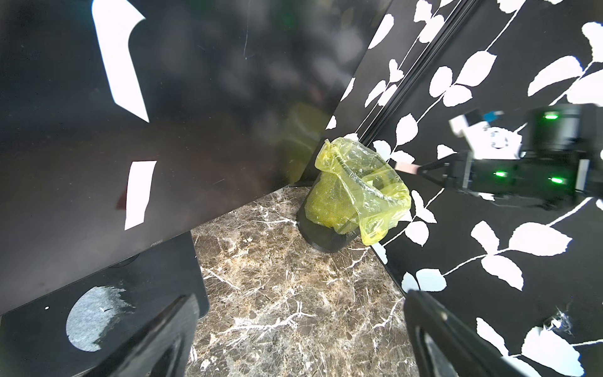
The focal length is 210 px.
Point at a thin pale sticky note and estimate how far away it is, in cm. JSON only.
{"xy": [141, 169], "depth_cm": 19.7}
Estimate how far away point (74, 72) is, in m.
0.126
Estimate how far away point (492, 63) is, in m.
0.578
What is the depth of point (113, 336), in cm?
32.5
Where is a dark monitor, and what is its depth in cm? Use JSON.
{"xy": [204, 87], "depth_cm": 18.8}
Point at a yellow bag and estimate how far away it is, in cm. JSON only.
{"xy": [359, 194], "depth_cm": 49.8}
